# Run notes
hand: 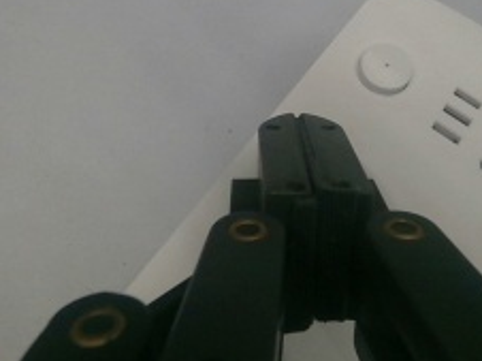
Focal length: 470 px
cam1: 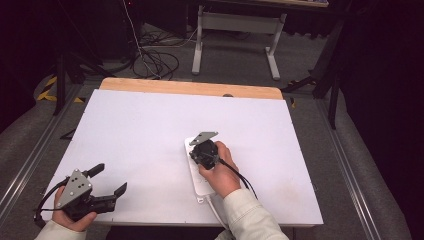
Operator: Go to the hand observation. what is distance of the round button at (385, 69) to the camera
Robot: The camera is 125 mm from the round button at (385, 69).
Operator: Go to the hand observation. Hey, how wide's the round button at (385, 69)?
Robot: About 14 mm across.
